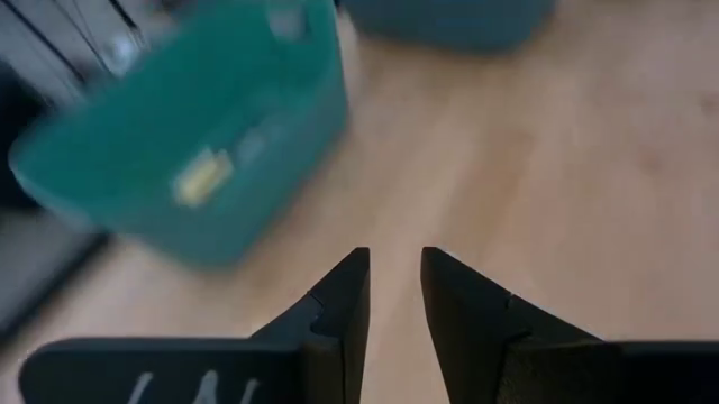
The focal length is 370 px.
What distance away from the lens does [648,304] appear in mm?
226

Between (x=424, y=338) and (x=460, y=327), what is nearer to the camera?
(x=460, y=327)

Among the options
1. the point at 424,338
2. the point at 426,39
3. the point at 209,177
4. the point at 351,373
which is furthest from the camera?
the point at 426,39

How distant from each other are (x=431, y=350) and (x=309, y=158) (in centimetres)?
20.8

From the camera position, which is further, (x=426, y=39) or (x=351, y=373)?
(x=426, y=39)

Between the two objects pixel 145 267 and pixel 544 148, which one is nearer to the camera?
pixel 544 148

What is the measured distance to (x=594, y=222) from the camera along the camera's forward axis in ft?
0.873

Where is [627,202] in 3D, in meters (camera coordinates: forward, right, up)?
(0.269, 0.198, 0.003)

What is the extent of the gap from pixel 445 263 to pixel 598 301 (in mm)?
199

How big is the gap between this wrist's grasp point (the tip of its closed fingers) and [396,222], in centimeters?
20.2

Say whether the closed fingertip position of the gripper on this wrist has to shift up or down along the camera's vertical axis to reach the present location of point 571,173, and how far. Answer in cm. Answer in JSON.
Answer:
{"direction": "up", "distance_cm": 4.6}

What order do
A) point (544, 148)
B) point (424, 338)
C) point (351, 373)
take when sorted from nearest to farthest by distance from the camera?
point (351, 373), point (424, 338), point (544, 148)

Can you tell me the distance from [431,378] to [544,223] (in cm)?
14.2

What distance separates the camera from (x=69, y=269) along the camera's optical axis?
0.361 m

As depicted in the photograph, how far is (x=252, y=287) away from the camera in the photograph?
1.009 feet

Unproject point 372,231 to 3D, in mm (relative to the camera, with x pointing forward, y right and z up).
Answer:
(311, 9, -22)

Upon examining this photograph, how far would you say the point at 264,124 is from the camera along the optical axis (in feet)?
1.452

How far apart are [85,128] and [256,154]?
0.182 meters

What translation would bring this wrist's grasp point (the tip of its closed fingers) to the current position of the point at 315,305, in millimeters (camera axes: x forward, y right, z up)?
(-40, -19, 0)

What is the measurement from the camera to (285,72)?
0.443 m

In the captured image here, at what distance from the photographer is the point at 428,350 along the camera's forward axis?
24.3 centimetres

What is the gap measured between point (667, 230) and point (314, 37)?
1.148 feet

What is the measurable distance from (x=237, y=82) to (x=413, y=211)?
0.292 m

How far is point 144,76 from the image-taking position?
367mm

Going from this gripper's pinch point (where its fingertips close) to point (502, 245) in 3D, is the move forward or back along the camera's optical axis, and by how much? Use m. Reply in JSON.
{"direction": "forward", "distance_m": 0.164}

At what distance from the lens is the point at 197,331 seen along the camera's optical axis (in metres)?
0.295

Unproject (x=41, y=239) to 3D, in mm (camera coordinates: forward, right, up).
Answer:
(399, -356, -37)
